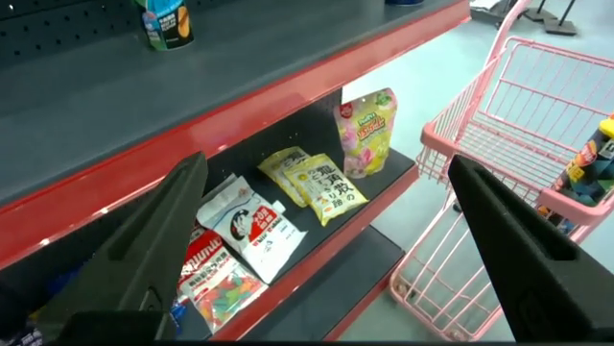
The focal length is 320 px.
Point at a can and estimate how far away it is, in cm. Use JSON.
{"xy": [167, 25], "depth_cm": 39.1}
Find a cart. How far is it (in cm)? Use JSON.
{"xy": [547, 110], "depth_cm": 186.2}
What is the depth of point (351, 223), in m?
0.69
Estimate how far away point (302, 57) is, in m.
0.36
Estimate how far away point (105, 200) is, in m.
0.27
